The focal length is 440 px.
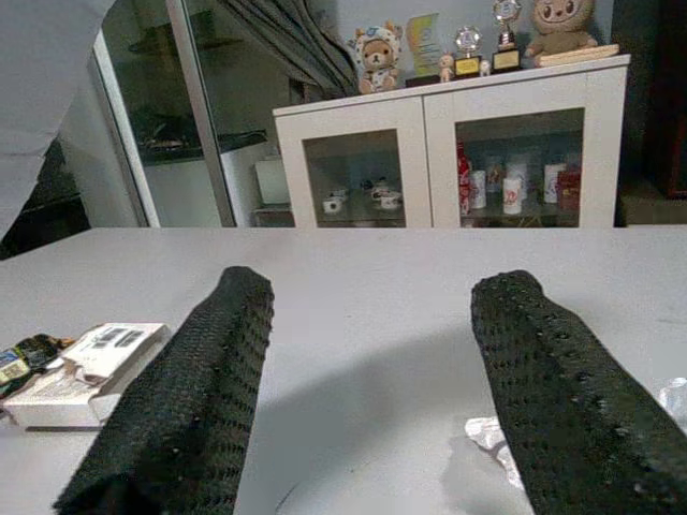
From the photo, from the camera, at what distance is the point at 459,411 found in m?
0.268

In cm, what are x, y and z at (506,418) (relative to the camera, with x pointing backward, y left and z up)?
(-8.4, -3.2, -3.2)

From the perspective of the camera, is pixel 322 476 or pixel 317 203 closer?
pixel 322 476

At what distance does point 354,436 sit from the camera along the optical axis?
26.2 centimetres

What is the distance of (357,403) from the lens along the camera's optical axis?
28.8 centimetres

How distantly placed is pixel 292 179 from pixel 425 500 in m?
0.950

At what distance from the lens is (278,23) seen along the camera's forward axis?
1275mm

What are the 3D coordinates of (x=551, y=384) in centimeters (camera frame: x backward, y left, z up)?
(-6.8, -3.3, -2.1)

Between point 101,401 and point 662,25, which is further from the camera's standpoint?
point 662,25

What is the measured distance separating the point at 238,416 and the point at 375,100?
37.96 inches

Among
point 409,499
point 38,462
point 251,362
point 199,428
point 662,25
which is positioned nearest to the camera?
point 199,428

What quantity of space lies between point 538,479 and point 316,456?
0.668ft

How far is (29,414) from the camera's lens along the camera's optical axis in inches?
12.37

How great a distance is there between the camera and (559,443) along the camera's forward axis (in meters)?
0.066

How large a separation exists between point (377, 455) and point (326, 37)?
49.29 inches

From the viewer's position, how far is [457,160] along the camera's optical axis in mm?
943

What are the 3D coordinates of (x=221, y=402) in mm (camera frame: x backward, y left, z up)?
(-65, 18, -22)

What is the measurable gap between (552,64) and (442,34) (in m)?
0.376

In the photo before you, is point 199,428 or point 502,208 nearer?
point 199,428

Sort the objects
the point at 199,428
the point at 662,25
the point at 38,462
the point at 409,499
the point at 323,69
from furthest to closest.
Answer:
the point at 323,69
the point at 662,25
the point at 38,462
the point at 409,499
the point at 199,428

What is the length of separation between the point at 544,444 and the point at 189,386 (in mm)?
56

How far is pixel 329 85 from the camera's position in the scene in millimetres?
1305

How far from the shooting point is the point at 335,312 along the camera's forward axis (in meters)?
0.417
